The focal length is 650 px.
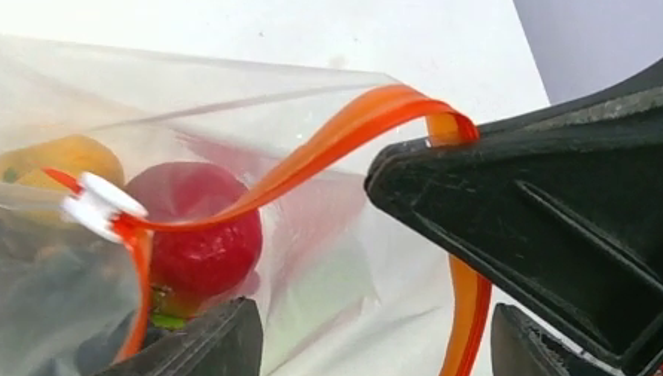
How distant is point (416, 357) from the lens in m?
0.50

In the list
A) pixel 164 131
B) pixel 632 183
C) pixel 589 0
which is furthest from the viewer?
pixel 589 0

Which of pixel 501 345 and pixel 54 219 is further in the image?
pixel 54 219

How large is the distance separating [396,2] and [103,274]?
0.40m

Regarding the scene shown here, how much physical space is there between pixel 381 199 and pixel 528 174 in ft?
0.12

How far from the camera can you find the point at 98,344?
0.32 m

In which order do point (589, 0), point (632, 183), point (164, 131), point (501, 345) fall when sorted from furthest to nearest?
point (589, 0), point (164, 131), point (632, 183), point (501, 345)

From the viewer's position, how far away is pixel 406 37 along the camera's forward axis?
0.61 meters

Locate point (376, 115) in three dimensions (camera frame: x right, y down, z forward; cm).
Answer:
(1.2, -1.8, 16.0)

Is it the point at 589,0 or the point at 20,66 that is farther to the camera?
the point at 589,0

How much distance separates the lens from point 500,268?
16.4cm

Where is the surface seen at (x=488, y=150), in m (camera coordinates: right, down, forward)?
(0.038, -0.009, 0.156)

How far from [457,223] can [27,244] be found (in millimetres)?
246

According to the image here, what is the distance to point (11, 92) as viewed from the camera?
36.4cm

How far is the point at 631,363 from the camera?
158 mm

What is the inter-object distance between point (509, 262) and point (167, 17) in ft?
1.13

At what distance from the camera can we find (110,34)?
0.41 m

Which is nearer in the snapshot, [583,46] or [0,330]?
[0,330]

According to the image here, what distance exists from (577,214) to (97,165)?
29.1 centimetres

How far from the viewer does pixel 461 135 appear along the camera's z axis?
163 mm

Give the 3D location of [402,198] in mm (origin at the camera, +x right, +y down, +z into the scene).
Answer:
(18, 3, 162)

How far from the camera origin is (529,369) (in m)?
0.10

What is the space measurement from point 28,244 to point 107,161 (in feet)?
0.24
